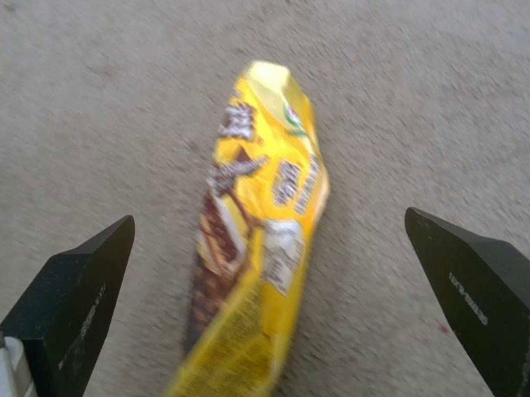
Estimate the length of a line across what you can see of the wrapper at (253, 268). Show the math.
Actual size ≈ 6.1 cm
Edges: (194, 252), (304, 282)
Apparent size = √((304 - 194)² + (282 - 252)²) = 114 px
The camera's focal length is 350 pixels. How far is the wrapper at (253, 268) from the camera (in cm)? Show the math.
Depth = focal length · actual size / apparent size = 350 · 6.1 / 114 = 18.7 cm
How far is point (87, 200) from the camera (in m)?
0.23
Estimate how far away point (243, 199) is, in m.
0.20
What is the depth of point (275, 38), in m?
0.29
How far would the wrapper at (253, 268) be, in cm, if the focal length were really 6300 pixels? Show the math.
Depth = focal length · actual size / apparent size = 6300 · 6.1 / 114 = 337.1 cm
